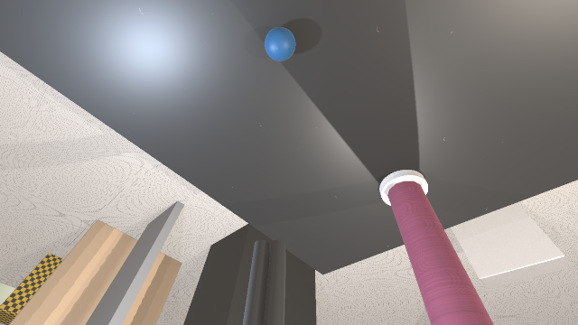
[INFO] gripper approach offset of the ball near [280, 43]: 0.29 m
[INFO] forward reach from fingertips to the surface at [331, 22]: 0.32 m
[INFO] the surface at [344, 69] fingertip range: 0.34 m
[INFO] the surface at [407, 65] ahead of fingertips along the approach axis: 0.32 m
